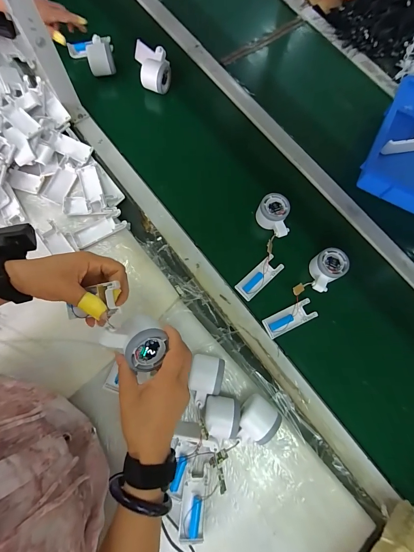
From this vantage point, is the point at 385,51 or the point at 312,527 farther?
the point at 385,51

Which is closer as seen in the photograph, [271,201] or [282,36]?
[271,201]

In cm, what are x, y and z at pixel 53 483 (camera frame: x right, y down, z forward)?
(-14.2, 19.2, 25.2)

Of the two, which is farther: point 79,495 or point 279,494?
point 279,494

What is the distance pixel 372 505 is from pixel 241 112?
0.83 meters

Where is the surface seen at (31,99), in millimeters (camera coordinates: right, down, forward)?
(-362, -363, 560)

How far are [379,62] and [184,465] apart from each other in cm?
105.7

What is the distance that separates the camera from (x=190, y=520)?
16.66 inches

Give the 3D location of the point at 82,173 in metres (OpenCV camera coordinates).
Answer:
(-0.256, -0.210, 0.557)

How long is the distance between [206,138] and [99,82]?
11.52 inches

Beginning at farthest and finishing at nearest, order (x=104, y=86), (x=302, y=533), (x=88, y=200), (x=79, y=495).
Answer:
(x=104, y=86) > (x=88, y=200) > (x=302, y=533) > (x=79, y=495)

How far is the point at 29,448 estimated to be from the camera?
26.1cm

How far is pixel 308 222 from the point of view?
0.62 metres

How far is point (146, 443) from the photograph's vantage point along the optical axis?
0.29 meters

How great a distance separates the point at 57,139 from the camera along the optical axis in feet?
1.85

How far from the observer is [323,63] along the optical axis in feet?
2.40

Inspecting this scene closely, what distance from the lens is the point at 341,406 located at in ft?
2.26

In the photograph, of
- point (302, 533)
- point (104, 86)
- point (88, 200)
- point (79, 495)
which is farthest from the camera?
point (104, 86)

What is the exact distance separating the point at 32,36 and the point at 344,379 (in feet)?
3.23

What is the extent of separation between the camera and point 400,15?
0.74 metres

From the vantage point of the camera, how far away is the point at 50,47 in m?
0.49

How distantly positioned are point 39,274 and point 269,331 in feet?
1.26

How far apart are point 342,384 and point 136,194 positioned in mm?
695
